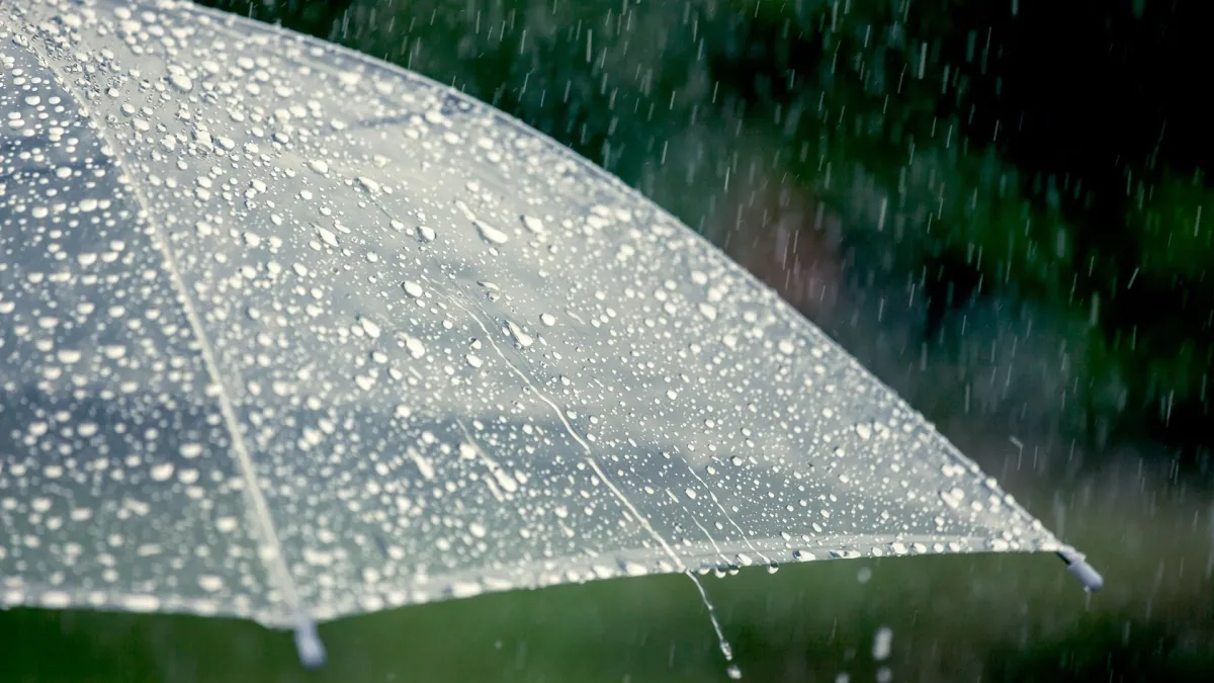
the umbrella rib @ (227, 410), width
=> The umbrella rib @ (227, 410): about 0.4 cm.
